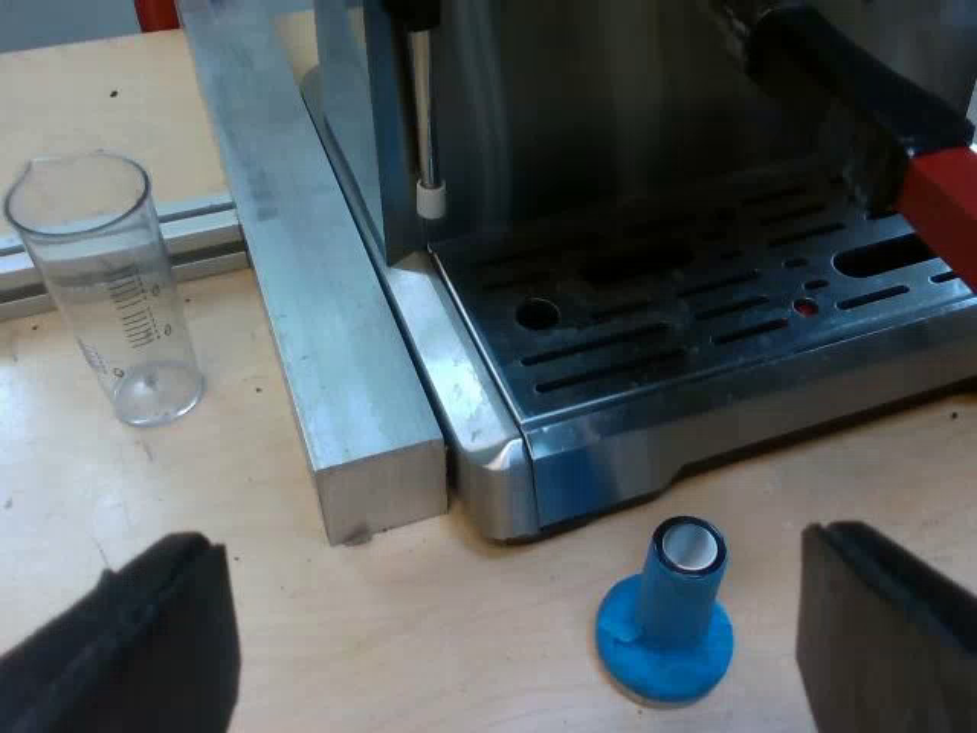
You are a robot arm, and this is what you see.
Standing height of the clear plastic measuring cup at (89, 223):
0.108 m
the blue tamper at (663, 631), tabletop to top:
0.070 m
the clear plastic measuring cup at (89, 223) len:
0.119 m
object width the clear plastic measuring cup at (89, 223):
0.047 m
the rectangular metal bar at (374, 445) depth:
0.351 m
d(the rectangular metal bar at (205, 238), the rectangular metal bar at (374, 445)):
0.187 m
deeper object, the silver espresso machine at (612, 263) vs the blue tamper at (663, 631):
The silver espresso machine
